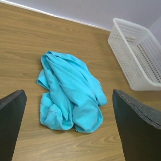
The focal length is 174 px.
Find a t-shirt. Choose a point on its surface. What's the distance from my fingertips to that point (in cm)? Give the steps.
Where the fingertips would meet: at (68, 93), depth: about 14.9 cm
T-shirt: at (65, 80), depth: about 46.2 cm
Forward = object depth - fingertip depth = 46.2 - 14.9 = 31.3 cm
Right of the fingertips: about -2.0 cm
Down from the fingertips: about 0.1 cm
Straight-line distance = sqrt(forward^2 + right^2 + down^2) = sqrt(31.3^2 + (-2.0)^2 + 0.1^2) = 31.4 cm
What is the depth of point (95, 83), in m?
0.510
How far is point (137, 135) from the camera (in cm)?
9.5
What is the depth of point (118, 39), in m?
0.716
